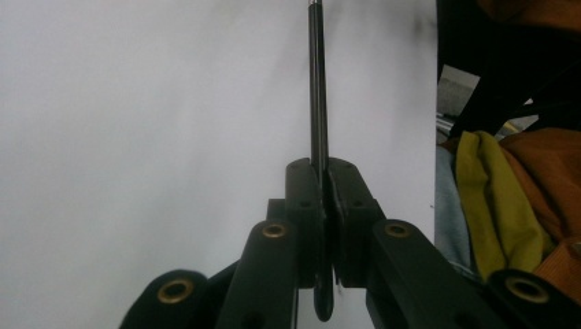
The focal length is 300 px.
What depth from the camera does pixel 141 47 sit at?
0.770ft

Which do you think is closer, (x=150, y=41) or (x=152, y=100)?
(x=152, y=100)

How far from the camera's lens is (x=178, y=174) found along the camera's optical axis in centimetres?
18.0

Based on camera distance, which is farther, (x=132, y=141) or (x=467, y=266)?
(x=467, y=266)

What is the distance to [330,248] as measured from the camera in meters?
0.09

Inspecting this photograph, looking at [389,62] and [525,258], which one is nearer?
[525,258]

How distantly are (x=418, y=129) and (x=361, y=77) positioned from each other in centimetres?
7.2

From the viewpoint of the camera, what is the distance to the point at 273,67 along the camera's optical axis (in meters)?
0.26

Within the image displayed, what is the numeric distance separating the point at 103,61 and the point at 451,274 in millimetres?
254

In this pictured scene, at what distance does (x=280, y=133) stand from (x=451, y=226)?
0.619 feet

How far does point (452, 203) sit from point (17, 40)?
380mm

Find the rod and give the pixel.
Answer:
(315,82)

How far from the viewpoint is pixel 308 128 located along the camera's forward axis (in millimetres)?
227

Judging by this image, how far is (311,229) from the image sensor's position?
7.4 centimetres

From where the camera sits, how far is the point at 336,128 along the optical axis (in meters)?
0.23

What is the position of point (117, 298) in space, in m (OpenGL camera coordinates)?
(-0.081, -0.063, -0.138)

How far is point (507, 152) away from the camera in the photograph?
0.34 m

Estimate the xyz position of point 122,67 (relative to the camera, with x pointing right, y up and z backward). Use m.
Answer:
(-0.125, 0.071, -0.218)
